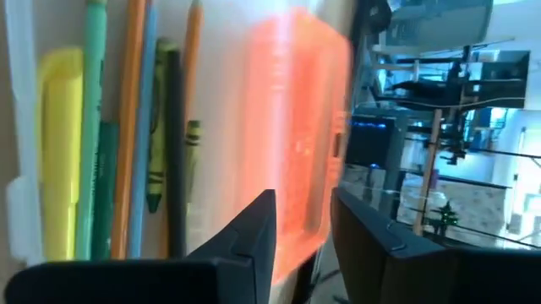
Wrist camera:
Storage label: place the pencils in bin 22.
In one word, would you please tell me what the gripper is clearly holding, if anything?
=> Unclear
Find the distance between the yellow highlighter near (58, 152) and the camera. Say it as you would aloud.
=> Eleven centimetres
How long would a straight line from point (464, 89) to the yellow highlighter near (58, 152) be? Say it as you would aloud.
=> Three hundred twenty centimetres
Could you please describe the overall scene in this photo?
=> A dark two-jawed gripper is positioned over a pale surface where pencils, crayons and other writing tools lie side by side, next to a bright orange-pink plastic item. In the background there is a cluttered indoor room with equipment, a dark screen and bright lighting.
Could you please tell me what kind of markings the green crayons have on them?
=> Dark bands and printing
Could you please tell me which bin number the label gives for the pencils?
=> The label says the pencils go in bin 22.
